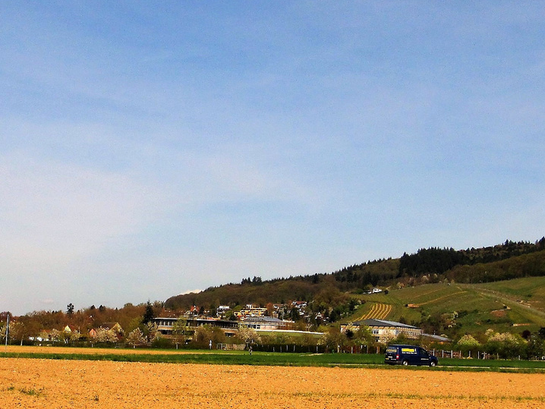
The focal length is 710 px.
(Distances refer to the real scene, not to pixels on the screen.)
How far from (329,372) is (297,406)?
26.0m

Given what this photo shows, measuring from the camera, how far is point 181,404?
24331 millimetres

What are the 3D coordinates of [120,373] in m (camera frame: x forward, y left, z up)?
(40.36, 8.95, -10.02)

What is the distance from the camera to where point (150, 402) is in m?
24.5

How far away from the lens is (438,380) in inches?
1866

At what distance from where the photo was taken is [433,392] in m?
36.1

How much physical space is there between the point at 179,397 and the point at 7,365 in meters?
22.3

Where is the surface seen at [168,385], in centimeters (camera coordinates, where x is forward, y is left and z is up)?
(3257, 492, -862)

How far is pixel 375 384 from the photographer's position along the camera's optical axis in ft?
133

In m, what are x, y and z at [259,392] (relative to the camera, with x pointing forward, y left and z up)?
(31.15, 0.60, -8.45)

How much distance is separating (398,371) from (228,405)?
35643mm

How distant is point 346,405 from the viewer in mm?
26907

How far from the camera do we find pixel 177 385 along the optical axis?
32995 mm

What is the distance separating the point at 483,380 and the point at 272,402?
27.6 meters

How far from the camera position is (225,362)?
205ft

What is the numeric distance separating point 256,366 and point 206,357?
50.2 feet

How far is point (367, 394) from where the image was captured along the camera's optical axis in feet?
109
